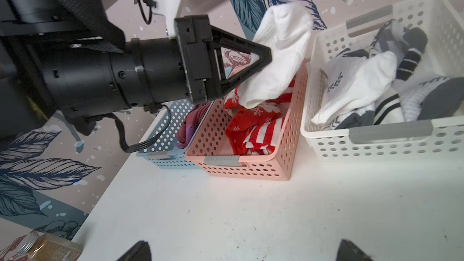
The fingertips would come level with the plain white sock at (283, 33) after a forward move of 6.5 inches.
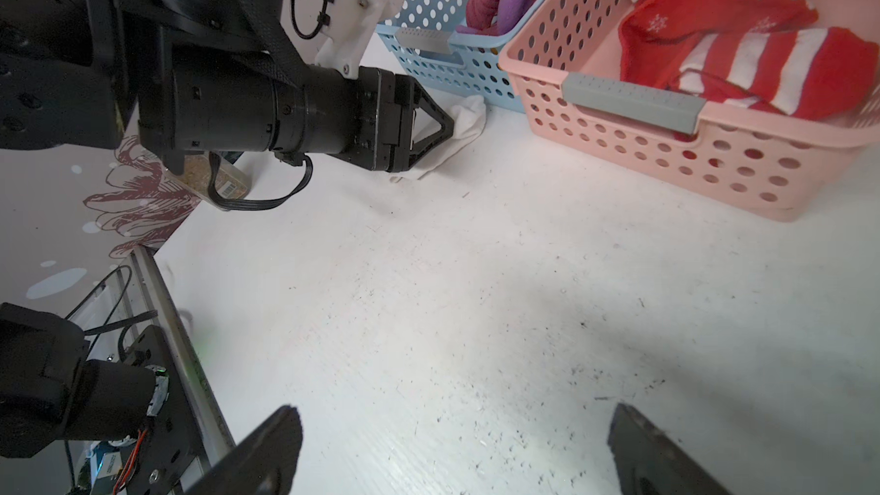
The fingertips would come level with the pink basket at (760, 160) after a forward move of 4.4 inches.
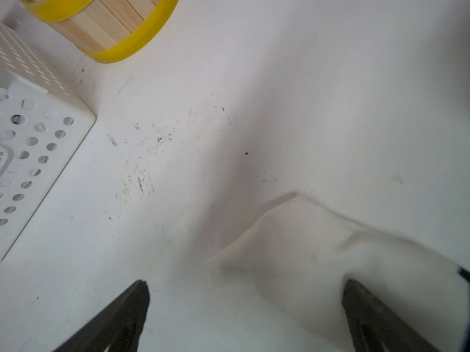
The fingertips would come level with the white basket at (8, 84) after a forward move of 4.0 inches.
